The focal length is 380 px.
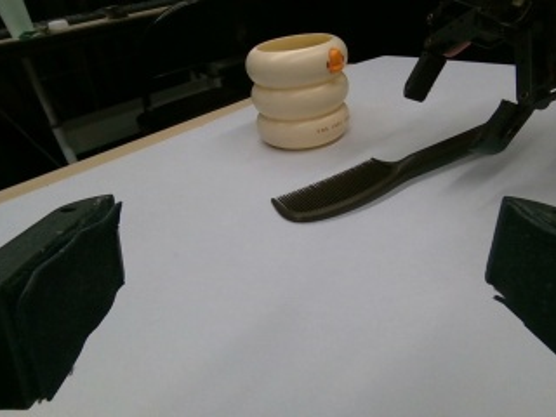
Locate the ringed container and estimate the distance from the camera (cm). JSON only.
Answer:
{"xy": [297, 92], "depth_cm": 36.3}

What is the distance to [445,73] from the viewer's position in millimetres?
564

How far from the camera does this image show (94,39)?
98.6cm

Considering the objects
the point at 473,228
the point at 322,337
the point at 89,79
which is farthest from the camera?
the point at 89,79

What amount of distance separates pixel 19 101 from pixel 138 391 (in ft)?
5.711

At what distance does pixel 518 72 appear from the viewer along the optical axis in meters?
0.257

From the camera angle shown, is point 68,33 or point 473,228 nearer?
point 473,228

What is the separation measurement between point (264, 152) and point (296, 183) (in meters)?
0.081

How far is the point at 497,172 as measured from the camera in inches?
12.39

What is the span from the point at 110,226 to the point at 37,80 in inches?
63.33

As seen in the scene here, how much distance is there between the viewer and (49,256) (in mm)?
66

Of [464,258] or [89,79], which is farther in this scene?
[89,79]

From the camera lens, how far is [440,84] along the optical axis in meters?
0.526

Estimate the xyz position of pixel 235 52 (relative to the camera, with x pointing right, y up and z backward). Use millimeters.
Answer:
(-135, 496, -1200)

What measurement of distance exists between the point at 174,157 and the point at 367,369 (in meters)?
0.329

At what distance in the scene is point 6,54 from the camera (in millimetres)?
911

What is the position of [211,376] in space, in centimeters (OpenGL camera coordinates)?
(-3.4, -8.4, -18.9)

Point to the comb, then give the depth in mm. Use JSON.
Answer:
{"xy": [377, 178], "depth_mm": 315}

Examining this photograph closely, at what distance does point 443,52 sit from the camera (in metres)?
0.314
